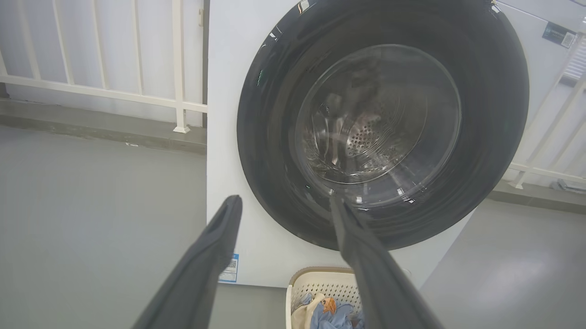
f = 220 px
The spot at pixel (484, 298) sits 0.73 m from the camera.
Of the spot at pixel (139, 127) and the spot at pixel (301, 244), the more remote from the camera is the spot at pixel (139, 127).
distance from the spot at pixel (89, 316) to the spot at pixel (324, 206) is roughly 0.58 m
From the spot at pixel (302, 124) to the spot at pixel (138, 249) it is 0.62 m.
